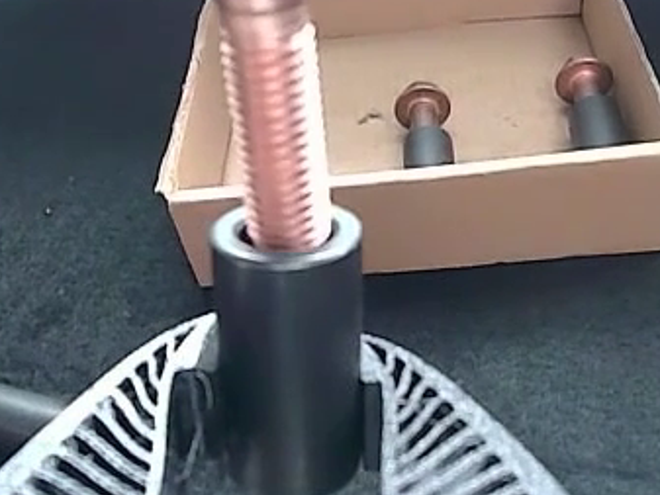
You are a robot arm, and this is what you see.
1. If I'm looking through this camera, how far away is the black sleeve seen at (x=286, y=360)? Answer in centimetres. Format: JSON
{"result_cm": 11}
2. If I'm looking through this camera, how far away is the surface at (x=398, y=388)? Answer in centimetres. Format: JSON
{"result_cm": 12}
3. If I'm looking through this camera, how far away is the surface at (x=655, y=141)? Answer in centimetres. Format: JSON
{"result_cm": 27}
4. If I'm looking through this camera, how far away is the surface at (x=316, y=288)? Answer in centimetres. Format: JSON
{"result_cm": 11}
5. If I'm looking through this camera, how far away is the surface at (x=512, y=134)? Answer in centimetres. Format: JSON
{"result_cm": 34}
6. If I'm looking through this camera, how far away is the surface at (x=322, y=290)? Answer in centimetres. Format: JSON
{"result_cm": 11}
